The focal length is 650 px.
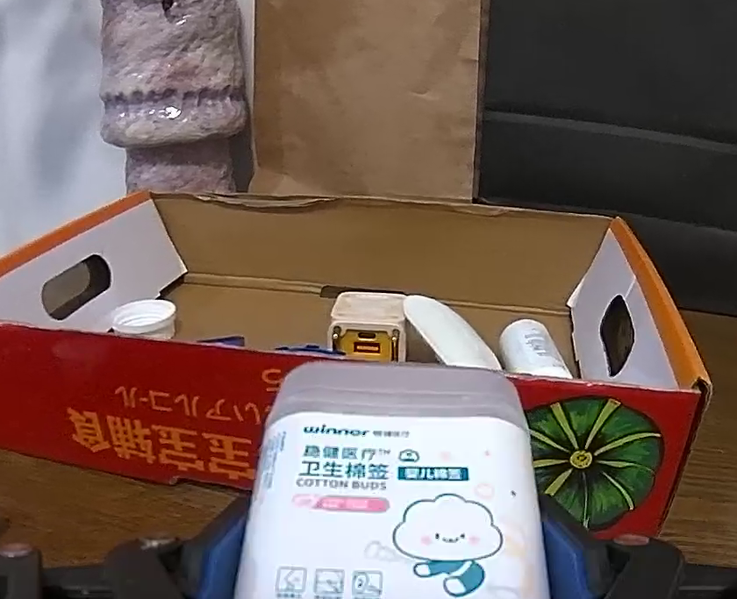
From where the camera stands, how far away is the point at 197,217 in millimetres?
459

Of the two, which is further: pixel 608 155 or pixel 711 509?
pixel 608 155

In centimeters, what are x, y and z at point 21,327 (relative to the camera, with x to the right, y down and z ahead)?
(-14.0, 0.9, 23.7)

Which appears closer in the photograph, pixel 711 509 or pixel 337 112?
pixel 711 509

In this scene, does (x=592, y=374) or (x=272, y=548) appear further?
(x=592, y=374)

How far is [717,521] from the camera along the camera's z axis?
22.9cm

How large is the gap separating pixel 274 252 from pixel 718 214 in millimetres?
320

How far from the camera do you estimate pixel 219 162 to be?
576mm

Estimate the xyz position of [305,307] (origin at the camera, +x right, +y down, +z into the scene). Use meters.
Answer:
(-0.042, 0.005, 0.436)

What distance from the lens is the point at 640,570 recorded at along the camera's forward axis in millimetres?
80

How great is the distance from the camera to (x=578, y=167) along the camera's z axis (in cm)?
44.3

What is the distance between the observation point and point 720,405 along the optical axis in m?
0.317

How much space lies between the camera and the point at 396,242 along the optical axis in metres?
0.433

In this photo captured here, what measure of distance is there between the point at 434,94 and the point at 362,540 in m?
0.444

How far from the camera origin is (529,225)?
0.408 m

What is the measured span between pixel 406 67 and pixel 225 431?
362mm

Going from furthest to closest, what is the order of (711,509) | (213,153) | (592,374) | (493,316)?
(213,153), (493,316), (592,374), (711,509)

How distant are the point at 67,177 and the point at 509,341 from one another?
61.1 cm

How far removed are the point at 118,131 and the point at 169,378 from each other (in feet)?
1.224

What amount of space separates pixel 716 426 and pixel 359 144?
351mm

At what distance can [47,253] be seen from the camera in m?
0.347

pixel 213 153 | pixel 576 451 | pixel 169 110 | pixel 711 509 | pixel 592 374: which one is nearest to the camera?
pixel 576 451

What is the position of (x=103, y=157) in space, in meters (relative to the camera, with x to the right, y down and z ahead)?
(-0.302, -0.166, 0.694)
